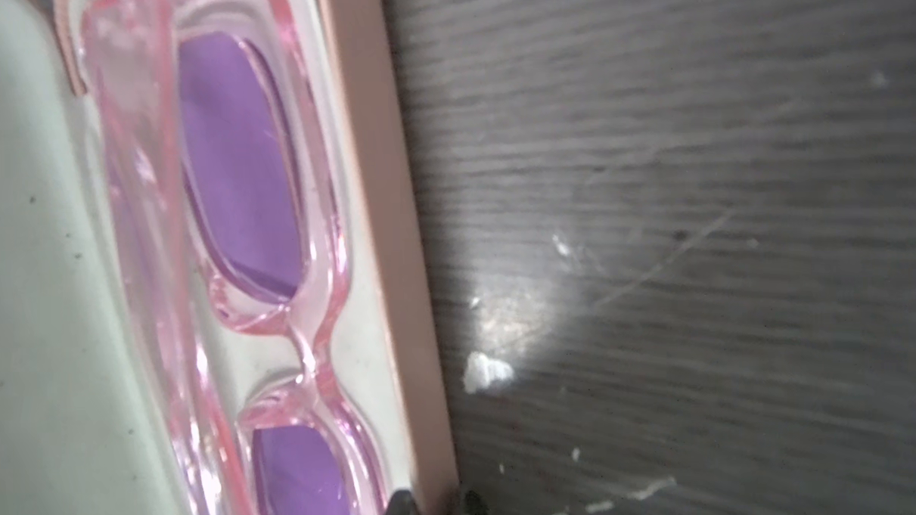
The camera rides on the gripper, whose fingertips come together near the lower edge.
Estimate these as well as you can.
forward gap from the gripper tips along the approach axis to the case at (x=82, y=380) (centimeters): 2.9
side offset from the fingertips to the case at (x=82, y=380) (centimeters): left 8.9
